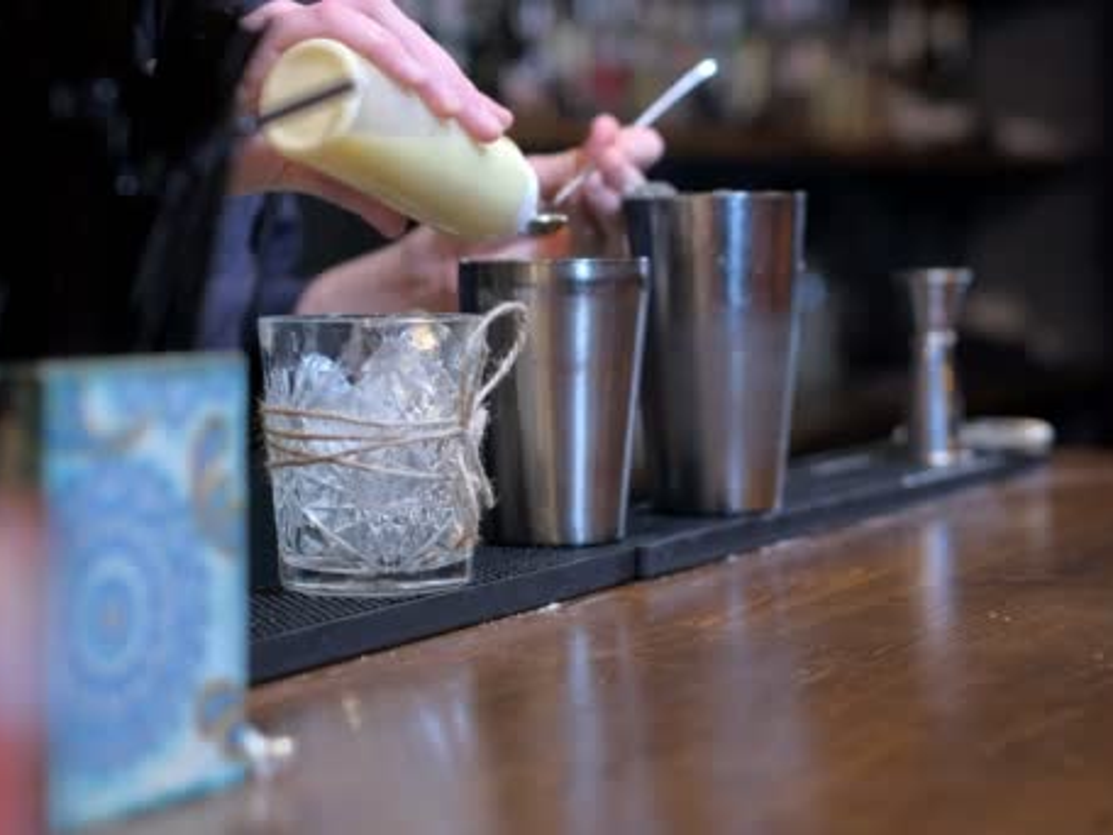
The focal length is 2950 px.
> Okay, and how long is the metal jigger?
Options: 12 cm | 6 cm | 3 cm
12 cm
> which of the metal jigger and the metal bar spoon does the camera see from farther away
Options: the metal jigger | the metal bar spoon
the metal jigger
> Tell me the distance from the camera to the black bar mat at <596, 565>.
Options: 136 cm | 521 cm | 70 cm | 267 cm
136 cm
